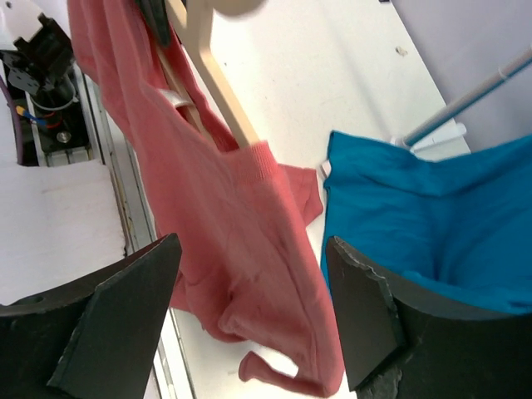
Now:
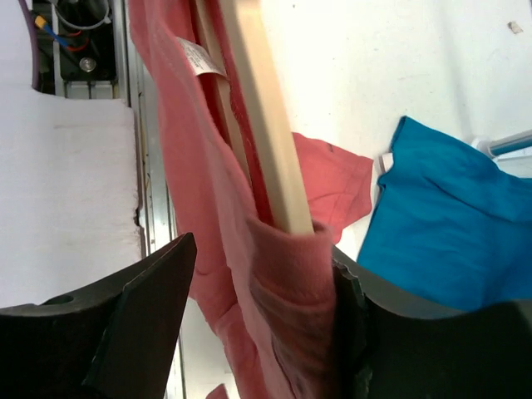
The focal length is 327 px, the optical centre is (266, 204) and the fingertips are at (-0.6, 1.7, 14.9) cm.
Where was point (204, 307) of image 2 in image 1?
[200, 314]
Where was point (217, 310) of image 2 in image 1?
[211, 314]
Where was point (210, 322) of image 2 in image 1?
[207, 327]
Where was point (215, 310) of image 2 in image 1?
[210, 315]
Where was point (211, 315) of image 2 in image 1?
[207, 320]
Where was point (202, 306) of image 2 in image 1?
[197, 313]
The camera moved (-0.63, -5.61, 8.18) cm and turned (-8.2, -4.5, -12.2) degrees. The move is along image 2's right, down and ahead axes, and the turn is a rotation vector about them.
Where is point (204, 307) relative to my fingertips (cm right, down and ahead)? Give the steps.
Match in image 1: (200, 314)
Lens distortion: small
Corrected for the turn = (200, 314) rotated by (8.2, 4.5, 12.2) degrees = (212, 250)
Shift in y = 250 - 307 = -57 px
Pixels from centre = 250 - 204 = 46 px
Depth = (focal length * move down - pixels from centre * move ahead) / shift = (327 * (-5.61) - 46 * 8.18) / (-57) = (-1834.47 - 376.28) / (-57) = -2210.75 / (-57) = 38.8 cm
Right of the camera: about -7.3 cm
Down from the camera: about 12.4 cm
From the fingertips = (right, down, depth) - fingertips = (-7.3, 12.4, 38.8) - (-0.6, 1.7, 14.9) = (-6.7, 10.7, 23.9) cm
Between the fingers? no
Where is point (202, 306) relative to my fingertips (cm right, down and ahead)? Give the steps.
Match in image 1: (197, 313)
Lens distortion: small
Corrected for the turn = (197, 313) rotated by (8.2, 4.5, 12.2) degrees = (210, 249)
Shift in y = 249 - 306 = -57 px
Pixels from centre = 249 - 204 = 45 px
Depth = (focal length * move down - pixels from centre * move ahead) / shift = (327 * (-5.61) - 45 * 8.18) / (-57) = (-1834.47 - 368.1) / (-57) = -2202.57 / (-57) = 38.6 cm
Right of the camera = (x - centre x) * depth / focal length = (202 - 266) * 38.6 / 327 = -7.6 cm
Down from the camera = (y - centre y) * depth / focal length = (306 - 204) * 38.6 / 327 = 12.0 cm
From the fingertips = (right, down, depth) - fingertips = (-7.6, 12.0, 38.6) - (-0.6, 1.7, 14.9) = (-7.0, 10.3, 23.7) cm
Between the fingers? no
